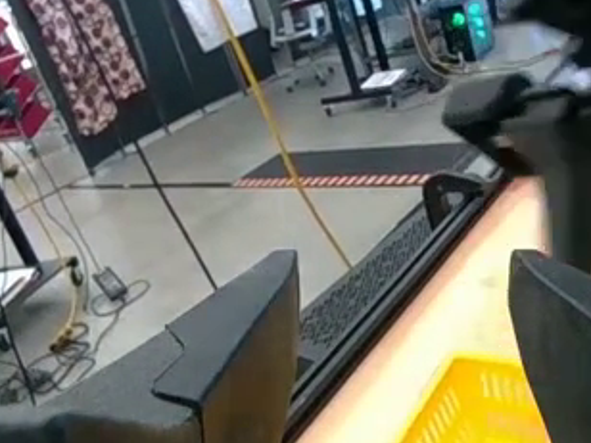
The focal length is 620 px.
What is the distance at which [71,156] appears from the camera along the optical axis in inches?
206.51

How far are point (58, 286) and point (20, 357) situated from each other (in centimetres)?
81.3

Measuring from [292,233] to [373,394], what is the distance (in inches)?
95.68

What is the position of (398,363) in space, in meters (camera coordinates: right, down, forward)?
(0.079, 0.107, 0.475)

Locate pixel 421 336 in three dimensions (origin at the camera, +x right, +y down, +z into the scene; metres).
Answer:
(0.101, 0.092, 0.498)

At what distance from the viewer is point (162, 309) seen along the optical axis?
2624 mm

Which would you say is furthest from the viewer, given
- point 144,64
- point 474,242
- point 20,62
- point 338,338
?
point 144,64

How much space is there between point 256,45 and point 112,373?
18.689 feet

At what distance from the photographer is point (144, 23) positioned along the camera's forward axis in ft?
17.297

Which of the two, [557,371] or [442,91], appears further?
[442,91]

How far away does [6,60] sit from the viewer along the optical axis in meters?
4.552

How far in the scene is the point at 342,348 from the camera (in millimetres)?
488

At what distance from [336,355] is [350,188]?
8.835 ft

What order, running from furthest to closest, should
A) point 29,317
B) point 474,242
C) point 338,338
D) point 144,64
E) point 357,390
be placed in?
point 144,64 > point 29,317 > point 474,242 > point 338,338 > point 357,390

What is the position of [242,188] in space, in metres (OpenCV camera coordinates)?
(-0.302, -0.196, 3.695)

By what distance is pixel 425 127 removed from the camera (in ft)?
11.941

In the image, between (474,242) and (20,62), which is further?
(20,62)

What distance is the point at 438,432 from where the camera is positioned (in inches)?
13.77

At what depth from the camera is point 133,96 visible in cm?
522.2

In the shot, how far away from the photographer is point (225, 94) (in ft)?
19.201

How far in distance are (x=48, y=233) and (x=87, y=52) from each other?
1.816 metres

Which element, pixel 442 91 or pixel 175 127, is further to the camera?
pixel 175 127

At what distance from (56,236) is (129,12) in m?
2.322
